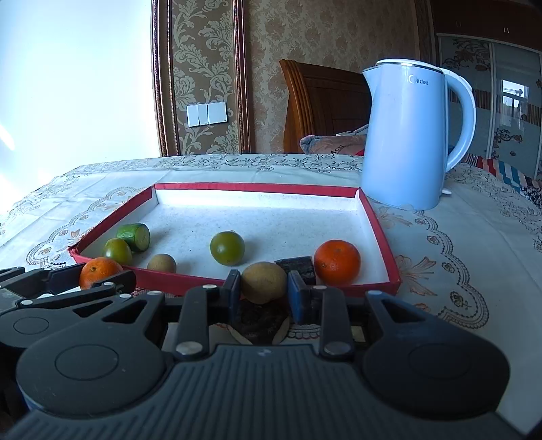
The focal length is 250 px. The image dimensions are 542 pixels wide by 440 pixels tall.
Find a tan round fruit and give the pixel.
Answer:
[264, 282]

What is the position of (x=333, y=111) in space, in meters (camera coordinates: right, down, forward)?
(0.387, -0.567, 1.286)

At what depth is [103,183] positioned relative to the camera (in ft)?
1.683

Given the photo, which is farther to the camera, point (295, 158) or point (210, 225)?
point (295, 158)

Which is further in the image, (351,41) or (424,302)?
(351,41)

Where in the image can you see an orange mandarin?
(337, 262)

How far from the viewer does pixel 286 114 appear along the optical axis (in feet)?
4.002

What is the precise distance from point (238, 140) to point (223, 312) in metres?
1.087

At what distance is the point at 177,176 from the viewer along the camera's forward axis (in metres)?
0.507

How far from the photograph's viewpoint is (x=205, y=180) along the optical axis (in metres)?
0.481

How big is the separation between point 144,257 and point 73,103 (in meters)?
0.892

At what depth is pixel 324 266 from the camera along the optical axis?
0.675 feet

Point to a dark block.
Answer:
(296, 265)

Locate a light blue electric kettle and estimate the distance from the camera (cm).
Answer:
(411, 138), 31.7 cm

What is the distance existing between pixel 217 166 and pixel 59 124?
0.755 metres

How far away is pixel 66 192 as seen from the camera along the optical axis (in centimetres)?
49.0

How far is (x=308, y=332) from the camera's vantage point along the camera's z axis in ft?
0.568

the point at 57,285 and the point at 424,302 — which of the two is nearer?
the point at 57,285

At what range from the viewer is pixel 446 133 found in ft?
1.044

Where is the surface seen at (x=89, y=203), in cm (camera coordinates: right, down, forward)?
(-34.6, -2.1, 41.6)

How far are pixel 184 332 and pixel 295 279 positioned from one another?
6.7cm
